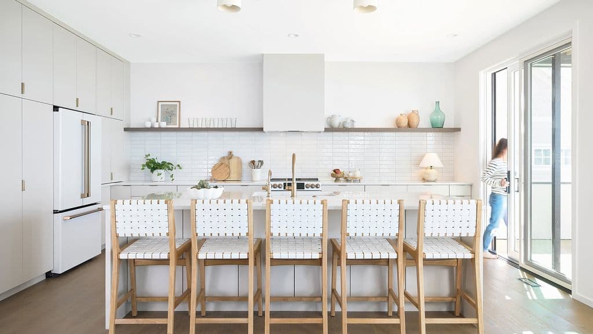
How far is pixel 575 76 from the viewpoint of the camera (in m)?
3.19

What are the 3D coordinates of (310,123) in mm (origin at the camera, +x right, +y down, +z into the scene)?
(200, -641, 5184)

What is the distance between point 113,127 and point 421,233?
4.55 meters

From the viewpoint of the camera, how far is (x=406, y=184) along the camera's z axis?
16.8 feet

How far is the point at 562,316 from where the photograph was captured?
2807mm

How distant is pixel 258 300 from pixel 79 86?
3397 millimetres

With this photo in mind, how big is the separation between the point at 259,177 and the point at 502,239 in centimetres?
370

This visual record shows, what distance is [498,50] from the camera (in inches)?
172

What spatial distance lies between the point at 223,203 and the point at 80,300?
1.93 m

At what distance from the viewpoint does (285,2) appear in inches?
135

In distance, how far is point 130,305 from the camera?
2.88 m

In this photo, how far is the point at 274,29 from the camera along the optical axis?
4.16 m

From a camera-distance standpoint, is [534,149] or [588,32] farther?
[534,149]

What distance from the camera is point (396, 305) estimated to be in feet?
9.34

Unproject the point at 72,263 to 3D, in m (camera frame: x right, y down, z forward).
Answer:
(-2.52, 1.08, 3.96)

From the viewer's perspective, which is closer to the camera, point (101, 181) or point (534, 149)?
point (534, 149)

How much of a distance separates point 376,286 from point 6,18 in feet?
13.0

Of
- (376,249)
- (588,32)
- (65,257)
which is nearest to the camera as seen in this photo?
(376,249)

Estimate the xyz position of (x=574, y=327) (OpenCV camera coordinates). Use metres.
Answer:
(2.06, 1.19, 2.62)

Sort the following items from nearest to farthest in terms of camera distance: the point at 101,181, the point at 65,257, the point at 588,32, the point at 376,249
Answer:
the point at 376,249 → the point at 588,32 → the point at 65,257 → the point at 101,181

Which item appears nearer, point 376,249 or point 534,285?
point 376,249

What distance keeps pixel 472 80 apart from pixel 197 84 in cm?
413

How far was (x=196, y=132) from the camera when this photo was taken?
5.63 m
